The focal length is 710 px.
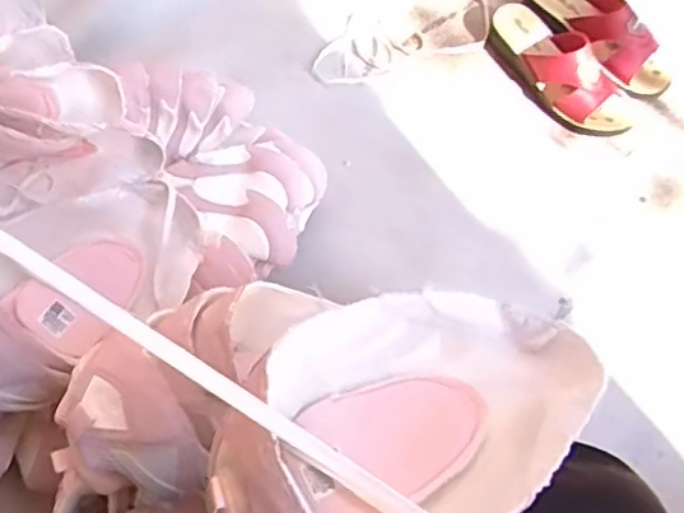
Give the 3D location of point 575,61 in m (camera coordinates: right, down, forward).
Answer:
(0.285, -0.239, 0.871)

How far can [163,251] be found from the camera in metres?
0.630

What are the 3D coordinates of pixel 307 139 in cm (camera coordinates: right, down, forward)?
(-4.4, -15.0, 89.9)

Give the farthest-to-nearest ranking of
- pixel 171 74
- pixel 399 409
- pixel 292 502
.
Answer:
pixel 171 74 > pixel 399 409 > pixel 292 502

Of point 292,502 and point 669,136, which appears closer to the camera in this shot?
point 292,502

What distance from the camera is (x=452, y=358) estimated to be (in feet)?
1.427

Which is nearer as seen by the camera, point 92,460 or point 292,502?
point 292,502

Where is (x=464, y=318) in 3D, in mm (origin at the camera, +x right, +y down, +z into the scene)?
(73, 37, 432)

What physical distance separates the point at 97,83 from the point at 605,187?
631mm

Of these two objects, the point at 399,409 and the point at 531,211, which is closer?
the point at 399,409

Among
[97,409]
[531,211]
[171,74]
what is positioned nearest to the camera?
[97,409]

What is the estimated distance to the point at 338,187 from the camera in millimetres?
884

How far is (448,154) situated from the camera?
0.885 meters

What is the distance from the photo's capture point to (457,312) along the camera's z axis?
1.415 feet

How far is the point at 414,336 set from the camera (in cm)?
43.1

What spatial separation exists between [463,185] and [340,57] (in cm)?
24.1

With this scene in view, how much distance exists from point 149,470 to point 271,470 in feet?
0.668

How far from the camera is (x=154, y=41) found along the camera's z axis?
0.899 m

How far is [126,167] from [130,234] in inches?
2.44

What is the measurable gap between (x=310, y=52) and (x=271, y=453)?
2.321 ft

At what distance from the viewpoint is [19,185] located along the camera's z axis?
63.1 centimetres

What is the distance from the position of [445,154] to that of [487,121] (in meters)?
0.075

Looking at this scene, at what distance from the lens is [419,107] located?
2.986 feet
